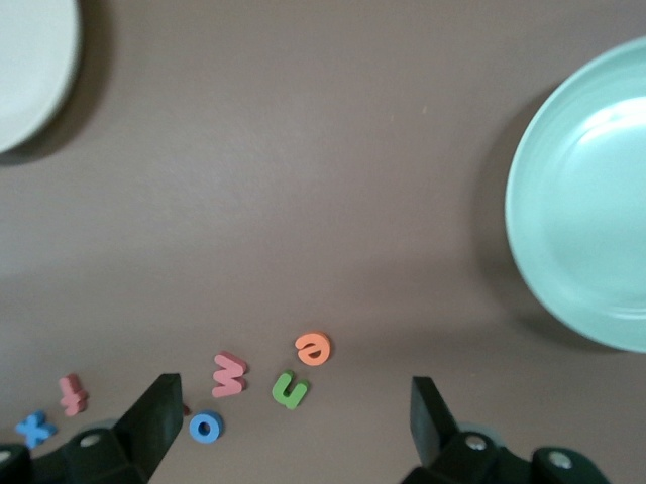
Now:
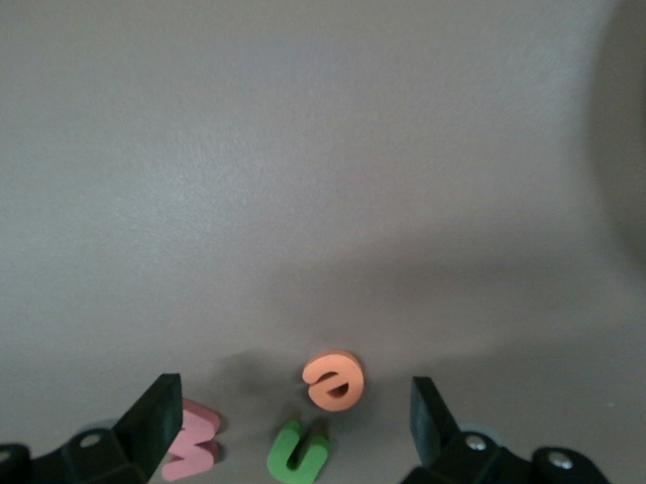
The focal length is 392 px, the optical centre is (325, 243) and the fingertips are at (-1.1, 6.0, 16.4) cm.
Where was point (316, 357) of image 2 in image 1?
[303, 334]
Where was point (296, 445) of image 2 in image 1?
[289, 382]
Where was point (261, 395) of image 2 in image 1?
[270, 353]
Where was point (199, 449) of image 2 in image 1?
[233, 381]
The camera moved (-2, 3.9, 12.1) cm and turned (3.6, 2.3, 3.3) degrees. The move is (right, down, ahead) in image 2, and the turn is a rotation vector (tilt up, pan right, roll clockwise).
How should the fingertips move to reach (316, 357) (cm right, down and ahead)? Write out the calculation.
Match in image 1: (303, 334)
Lens distortion: small
Without the rotation = (303, 334) rotated by (-3.6, -2.3, -3.3) degrees = (293, 362)
Shift in x = 293 - 316 = -23 px
Pixels from centre = 293 - 325 = -32 px
Depth = (focal length * move right - pixels from centre * move ahead) / shift = (392 * (-2) - (-32) * 12.1) / (-23) = (-784 - (-387.2)) / (-23) = -396.8 / (-23) = 17.3 cm
Right of the camera = (x - centre x) * depth / focal length = (316 - 325) * 17.3 / 392 = -0.4 cm
Down from the camera = (y - centre y) * depth / focal length = (357 - 243) * 17.3 / 392 = 5.0 cm
Offset = (right, down, depth) - fingertips = (-0.4, 5.0, 17.3) - (-1.1, 6.0, 16.4) = (0.7, -1.0, 0.9) cm
Between the fingers? maybe
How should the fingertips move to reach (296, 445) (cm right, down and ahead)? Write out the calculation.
Match in image 1: (289, 382)
Lens distortion: small
Without the rotation = (289, 382) rotated by (-3.6, -2.3, -3.3) degrees = (281, 413)
Shift in y = 413 - 445 = -32 px
Pixels from centre = 413 - 243 = 170 px
Depth = (focal length * move down - pixels from centre * move ahead) / shift = (392 * 3.9 - 170 * 12.1) / (-32) = (1528.8 - 2057) / (-32) = -528.2 / (-32) = 16.5 cm
Right of the camera = (x - centre x) * depth / focal length = (296 - 325) * 16.5 / 392 = -1.2 cm
Down from the camera = (y - centre y) * depth / focal length = (445 - 243) * 16.5 / 392 = 8.5 cm
Offset = (right, down, depth) - fingertips = (-1.2, 8.5, 16.5) - (-1.1, 6.0, 16.4) = (-0.1, 2.5, 0.1) cm
Between the fingers? no
